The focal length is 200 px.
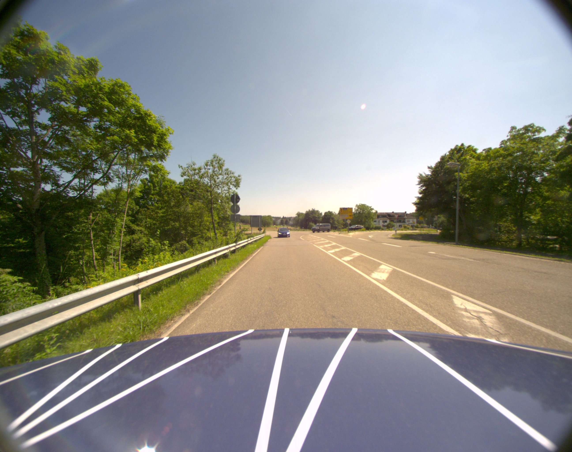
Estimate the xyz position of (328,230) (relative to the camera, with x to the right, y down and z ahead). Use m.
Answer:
(9.63, 0.59, 46.61)

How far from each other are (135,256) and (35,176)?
2305 centimetres

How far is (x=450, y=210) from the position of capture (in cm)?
2639

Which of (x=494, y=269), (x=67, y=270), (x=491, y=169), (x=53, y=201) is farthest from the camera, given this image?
(x=491, y=169)

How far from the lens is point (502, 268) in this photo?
7.02 m

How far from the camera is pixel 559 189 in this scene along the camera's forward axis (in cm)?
1364

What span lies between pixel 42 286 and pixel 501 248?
2828 cm

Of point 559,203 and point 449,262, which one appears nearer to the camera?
point 449,262

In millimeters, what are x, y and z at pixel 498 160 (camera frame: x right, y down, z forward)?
(17839, -5709, 16950)

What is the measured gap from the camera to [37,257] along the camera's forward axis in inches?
294

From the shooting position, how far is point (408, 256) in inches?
406

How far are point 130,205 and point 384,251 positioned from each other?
109ft

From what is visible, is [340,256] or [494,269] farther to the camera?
[340,256]

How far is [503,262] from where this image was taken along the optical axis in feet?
26.7

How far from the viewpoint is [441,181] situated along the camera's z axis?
24.7 metres

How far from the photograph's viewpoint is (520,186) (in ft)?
50.1

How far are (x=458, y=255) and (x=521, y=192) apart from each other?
1195 cm

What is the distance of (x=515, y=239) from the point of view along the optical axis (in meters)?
17.0

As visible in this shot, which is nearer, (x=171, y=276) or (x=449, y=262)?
(x=171, y=276)

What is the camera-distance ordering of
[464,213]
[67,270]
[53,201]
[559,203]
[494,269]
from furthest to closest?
[464,213]
[559,203]
[67,270]
[53,201]
[494,269]

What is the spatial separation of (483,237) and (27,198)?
3108cm

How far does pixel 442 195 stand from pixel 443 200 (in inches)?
27.5

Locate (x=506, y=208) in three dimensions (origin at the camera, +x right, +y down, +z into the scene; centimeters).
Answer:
(2004, -184, 1832)
